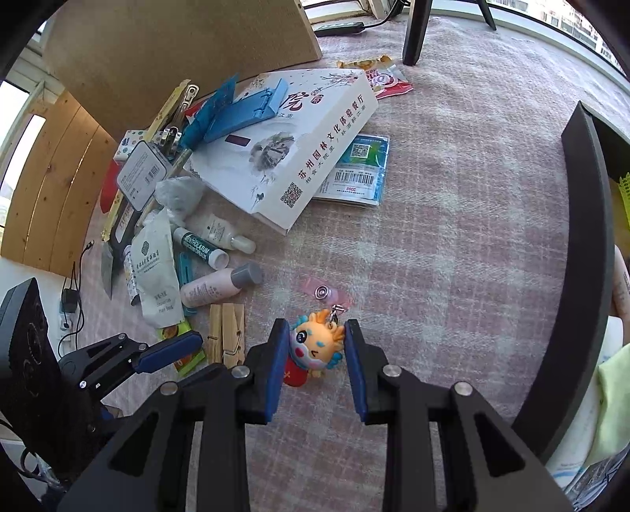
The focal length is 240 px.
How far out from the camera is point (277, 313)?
156 mm

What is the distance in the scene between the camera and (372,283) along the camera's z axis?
0.138 metres

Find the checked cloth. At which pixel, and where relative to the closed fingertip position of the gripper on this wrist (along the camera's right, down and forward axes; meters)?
(453,221), offset (0.081, -0.061, -0.003)

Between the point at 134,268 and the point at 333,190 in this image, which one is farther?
the point at 134,268

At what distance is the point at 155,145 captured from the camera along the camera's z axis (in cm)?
21.8

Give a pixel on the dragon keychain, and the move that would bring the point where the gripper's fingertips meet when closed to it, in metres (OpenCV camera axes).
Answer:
(315, 347), offset (-0.001, 0.006, -0.012)

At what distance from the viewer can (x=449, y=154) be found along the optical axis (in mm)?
134

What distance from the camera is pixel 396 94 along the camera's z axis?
0.157m

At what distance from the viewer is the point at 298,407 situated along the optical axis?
0.138 metres

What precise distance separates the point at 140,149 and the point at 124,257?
138 millimetres

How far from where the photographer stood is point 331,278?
0.484ft

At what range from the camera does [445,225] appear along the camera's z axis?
12.8 cm

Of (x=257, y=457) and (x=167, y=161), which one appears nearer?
(x=257, y=457)

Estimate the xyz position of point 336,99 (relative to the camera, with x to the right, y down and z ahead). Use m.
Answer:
(0.012, -0.096, 0.119)

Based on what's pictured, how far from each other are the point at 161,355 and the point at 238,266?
3.55 inches

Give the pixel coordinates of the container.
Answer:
(583, 276)

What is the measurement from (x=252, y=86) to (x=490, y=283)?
23.5cm

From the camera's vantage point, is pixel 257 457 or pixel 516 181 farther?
pixel 257 457

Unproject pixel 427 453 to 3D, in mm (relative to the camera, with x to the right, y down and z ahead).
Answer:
(28, 47, 41)

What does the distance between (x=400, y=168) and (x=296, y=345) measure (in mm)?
127
